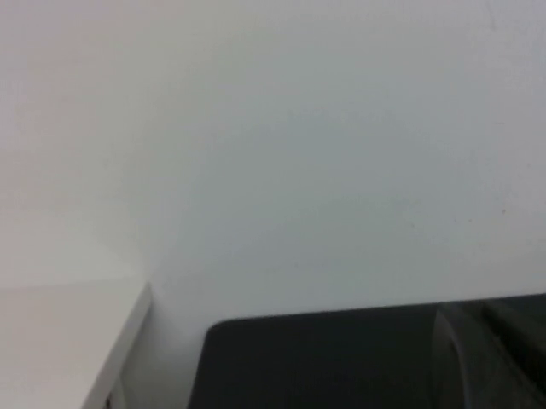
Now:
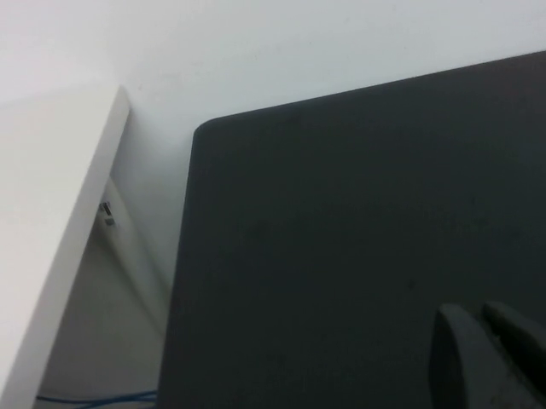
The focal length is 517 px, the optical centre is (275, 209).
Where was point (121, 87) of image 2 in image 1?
[147, 284]
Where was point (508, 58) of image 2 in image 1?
[506, 296]
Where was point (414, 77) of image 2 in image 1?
[418, 303]
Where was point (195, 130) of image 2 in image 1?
[207, 330]
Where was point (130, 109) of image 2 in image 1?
[151, 304]
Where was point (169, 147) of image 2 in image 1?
[179, 343]
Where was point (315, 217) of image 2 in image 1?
out of view
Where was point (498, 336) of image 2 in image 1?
on the gripper
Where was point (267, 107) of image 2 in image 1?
[279, 315]
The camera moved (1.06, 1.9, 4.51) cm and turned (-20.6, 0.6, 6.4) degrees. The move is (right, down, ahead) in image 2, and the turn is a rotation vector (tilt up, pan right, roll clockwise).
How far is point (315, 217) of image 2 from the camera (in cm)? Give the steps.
Same point in image 1: out of view, so can't triangulate
Estimated depth ~ 51.3 cm
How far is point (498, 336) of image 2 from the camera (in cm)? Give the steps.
Same point in image 1: it moves with the camera, so can't triangulate
Estimated depth ~ 9.6 cm
